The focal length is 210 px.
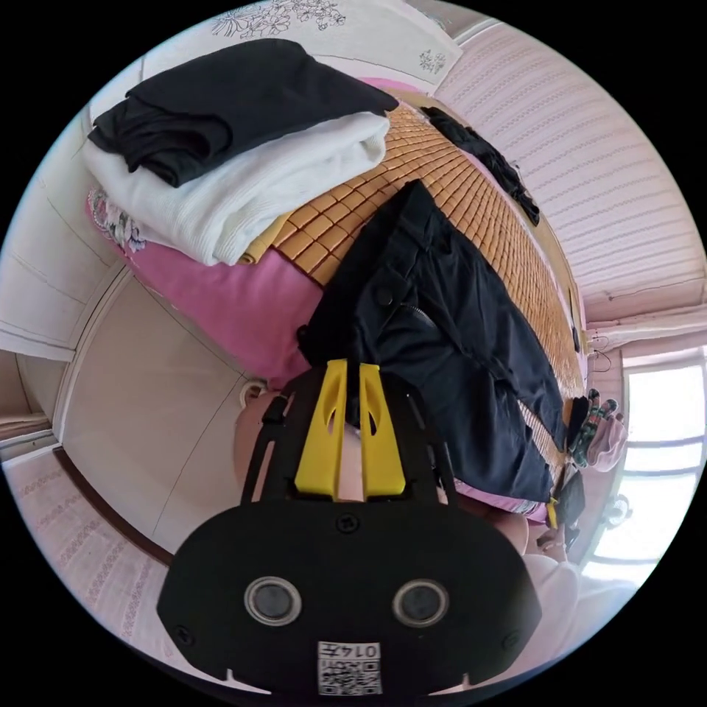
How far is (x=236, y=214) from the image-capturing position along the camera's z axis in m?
0.105

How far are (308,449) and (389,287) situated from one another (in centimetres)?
20.5

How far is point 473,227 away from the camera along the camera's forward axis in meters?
0.373

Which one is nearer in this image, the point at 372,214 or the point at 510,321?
the point at 372,214

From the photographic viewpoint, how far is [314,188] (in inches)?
5.70

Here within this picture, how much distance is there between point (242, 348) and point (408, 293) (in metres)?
0.205

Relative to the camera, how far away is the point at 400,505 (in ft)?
0.162

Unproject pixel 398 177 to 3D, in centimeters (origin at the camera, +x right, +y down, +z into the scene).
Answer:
(8.0, -34.2, 29.3)

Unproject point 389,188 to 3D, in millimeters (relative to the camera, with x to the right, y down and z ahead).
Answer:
(57, -291, 277)

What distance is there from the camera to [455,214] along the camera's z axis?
34.9 centimetres

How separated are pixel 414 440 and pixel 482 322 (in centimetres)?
29.6

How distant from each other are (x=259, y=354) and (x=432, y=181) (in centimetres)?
49.6

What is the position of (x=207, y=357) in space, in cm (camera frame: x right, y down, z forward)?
(-49.9, -1.1, 59.4)

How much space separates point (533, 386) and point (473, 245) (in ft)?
1.223

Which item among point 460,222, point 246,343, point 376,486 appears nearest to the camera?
point 376,486

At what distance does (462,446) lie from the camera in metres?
0.287

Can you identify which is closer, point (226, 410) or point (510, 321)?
point (510, 321)

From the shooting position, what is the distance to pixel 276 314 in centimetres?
20.8

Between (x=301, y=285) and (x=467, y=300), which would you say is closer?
(x=301, y=285)

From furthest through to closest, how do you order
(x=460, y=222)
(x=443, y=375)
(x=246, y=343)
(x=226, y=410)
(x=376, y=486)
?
1. (x=226, y=410)
2. (x=460, y=222)
3. (x=443, y=375)
4. (x=246, y=343)
5. (x=376, y=486)

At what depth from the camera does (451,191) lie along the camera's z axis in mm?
365

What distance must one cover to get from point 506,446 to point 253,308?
50.0 centimetres

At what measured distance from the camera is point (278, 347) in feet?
0.704
